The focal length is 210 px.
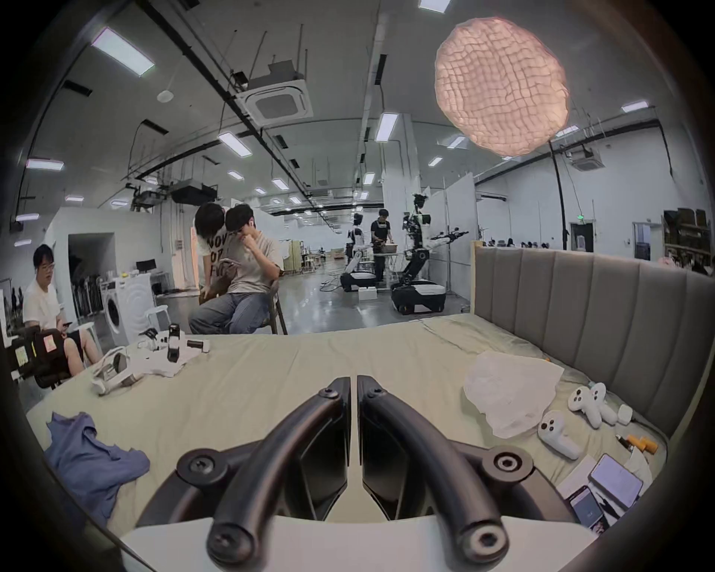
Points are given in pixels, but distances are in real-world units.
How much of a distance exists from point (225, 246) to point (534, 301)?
195.9 centimetres

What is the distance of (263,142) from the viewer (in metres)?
3.900

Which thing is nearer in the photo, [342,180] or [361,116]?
[361,116]

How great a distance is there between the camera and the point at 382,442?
0.224 feet

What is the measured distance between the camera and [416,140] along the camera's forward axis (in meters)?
5.646

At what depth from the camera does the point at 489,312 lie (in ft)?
2.888

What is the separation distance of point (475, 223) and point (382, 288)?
2047 millimetres

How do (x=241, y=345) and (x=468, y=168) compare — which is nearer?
(x=241, y=345)

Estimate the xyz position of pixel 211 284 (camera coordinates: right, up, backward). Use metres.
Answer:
(-1.143, 0.016, -1.402)

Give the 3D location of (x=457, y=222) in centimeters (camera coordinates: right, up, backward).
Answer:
(146.6, 94.5, -279.2)

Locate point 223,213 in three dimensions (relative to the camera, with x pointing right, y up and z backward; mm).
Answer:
(-993, 537, -1303)

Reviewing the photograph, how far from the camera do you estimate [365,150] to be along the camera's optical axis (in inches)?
237.05

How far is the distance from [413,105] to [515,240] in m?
5.825

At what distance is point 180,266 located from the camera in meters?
5.723

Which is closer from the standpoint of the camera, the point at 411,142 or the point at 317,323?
the point at 317,323

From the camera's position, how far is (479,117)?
814 mm

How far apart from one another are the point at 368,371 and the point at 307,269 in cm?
668.6

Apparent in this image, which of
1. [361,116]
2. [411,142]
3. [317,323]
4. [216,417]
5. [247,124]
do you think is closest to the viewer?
[216,417]

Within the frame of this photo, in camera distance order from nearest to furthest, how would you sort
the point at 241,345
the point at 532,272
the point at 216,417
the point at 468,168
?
the point at 216,417 → the point at 532,272 → the point at 241,345 → the point at 468,168

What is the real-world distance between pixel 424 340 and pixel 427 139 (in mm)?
7291

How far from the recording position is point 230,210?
1297 mm

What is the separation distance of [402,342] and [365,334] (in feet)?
0.586

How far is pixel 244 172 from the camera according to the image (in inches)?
245.14
